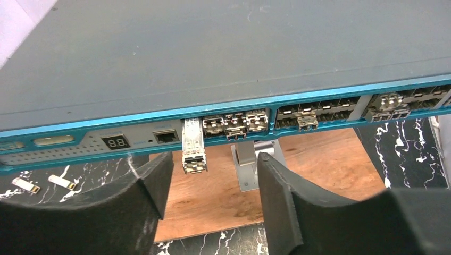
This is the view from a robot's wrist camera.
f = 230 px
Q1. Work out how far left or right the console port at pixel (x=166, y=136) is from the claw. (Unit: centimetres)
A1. Probably 3.4 cm to the left.

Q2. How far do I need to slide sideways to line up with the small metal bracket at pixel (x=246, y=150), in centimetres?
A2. My estimate is 4.4 cm to the right.

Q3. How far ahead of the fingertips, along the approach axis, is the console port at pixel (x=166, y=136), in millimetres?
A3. I'd say 21 mm.

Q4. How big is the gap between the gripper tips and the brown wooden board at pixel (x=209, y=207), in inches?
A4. That's about 11.6 in.

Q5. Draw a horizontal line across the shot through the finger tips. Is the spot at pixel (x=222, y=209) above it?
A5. No.

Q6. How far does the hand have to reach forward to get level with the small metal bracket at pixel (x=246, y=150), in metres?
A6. About 0.136 m.

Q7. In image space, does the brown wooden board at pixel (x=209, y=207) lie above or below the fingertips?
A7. The brown wooden board at pixel (x=209, y=207) appears below the fingertips in the photo.

